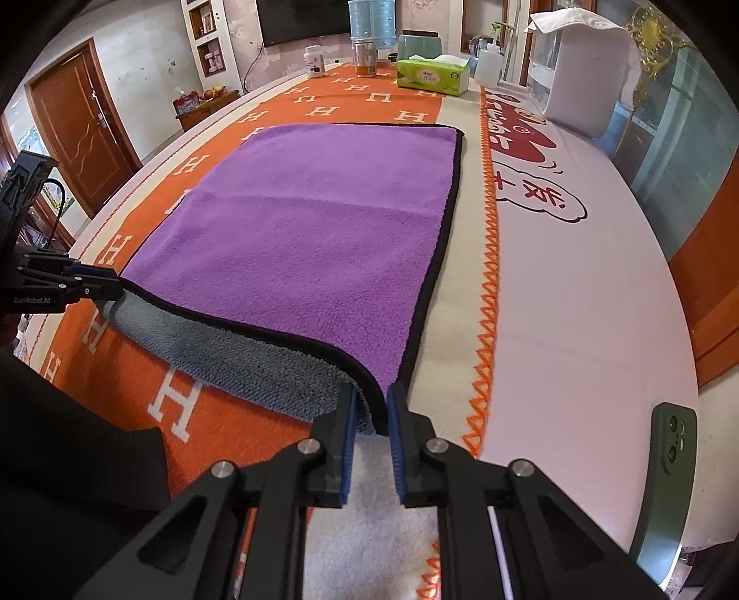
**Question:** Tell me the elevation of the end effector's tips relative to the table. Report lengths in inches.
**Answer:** roughly 0.7 inches

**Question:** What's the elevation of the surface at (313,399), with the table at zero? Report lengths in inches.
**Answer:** roughly 0.6 inches

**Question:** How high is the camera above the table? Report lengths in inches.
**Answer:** roughly 5.8 inches

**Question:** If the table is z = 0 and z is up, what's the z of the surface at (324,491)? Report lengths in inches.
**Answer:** roughly 2.9 inches

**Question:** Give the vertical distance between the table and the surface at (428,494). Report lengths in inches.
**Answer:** roughly 2.8 inches

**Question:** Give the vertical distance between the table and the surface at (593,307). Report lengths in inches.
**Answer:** roughly 0.0 inches

